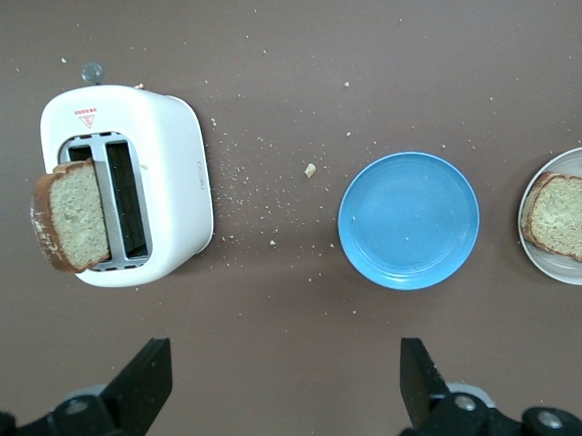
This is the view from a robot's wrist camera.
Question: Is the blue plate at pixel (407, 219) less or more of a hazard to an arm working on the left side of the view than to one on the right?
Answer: less

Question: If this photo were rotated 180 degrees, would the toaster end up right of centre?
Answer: yes

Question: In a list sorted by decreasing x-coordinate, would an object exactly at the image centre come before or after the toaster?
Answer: before

